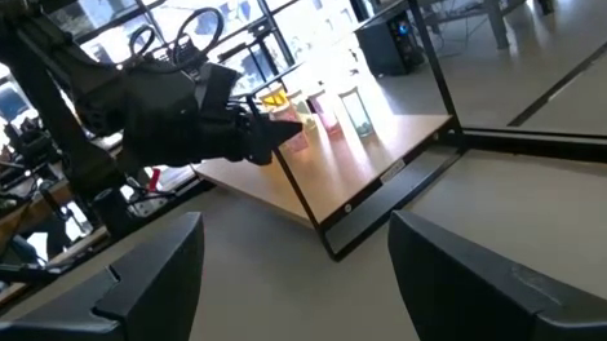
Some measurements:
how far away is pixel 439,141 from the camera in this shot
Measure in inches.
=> Looking through the camera, pixel 439,141 is about 20.2 in away.
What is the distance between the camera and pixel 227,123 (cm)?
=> The z-distance from the camera to pixel 227,123 is 46.7 cm.
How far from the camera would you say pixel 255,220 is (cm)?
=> Seen from the camera, pixel 255,220 lies at a depth of 57.4 cm.
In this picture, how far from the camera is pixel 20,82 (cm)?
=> In camera coordinates, pixel 20,82 has a depth of 55.1 cm.
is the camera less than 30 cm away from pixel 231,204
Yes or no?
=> No
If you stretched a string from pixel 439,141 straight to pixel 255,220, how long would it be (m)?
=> The 3D distance between pixel 439,141 and pixel 255,220 comes to 0.257 m.
